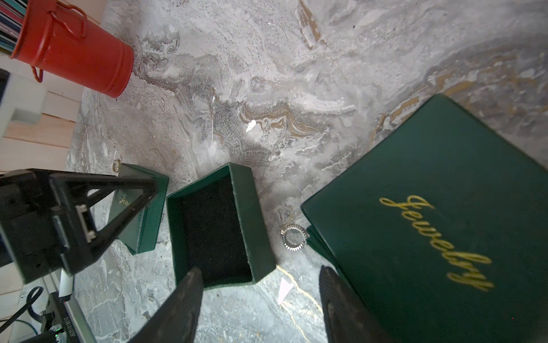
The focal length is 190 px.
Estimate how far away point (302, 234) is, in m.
0.146
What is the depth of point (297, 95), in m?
0.162
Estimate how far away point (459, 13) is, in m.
0.114
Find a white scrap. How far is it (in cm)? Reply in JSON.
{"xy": [284, 292], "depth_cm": 14.7}
